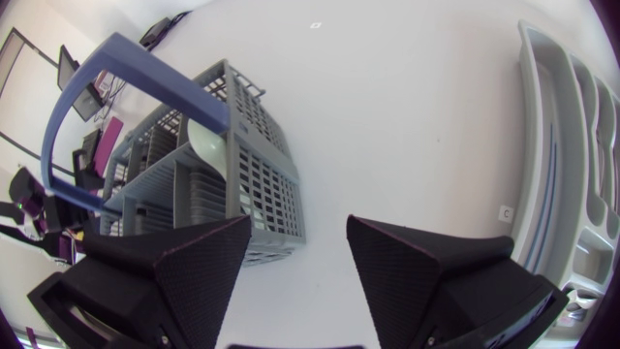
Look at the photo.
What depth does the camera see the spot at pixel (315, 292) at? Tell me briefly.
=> The spot at pixel (315, 292) sits 184 millimetres from the camera.
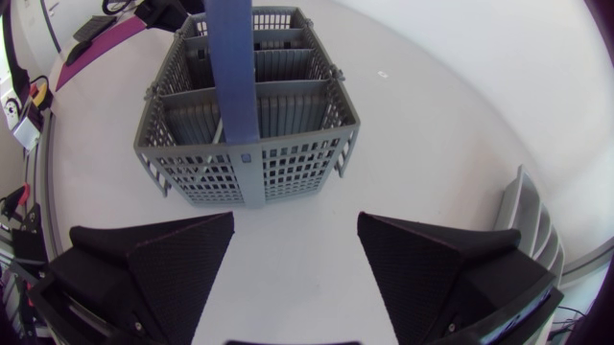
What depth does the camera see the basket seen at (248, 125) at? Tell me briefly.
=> The basket seen at (248, 125) sits 109 millimetres from the camera.
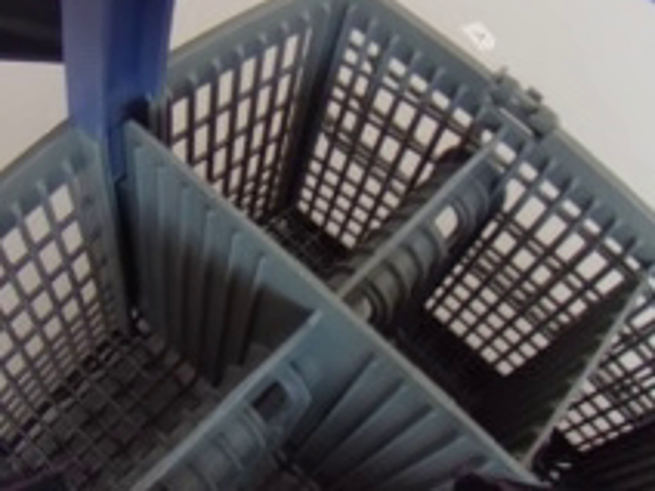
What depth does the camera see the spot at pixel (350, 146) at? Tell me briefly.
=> The spot at pixel (350, 146) sits 214 millimetres from the camera.
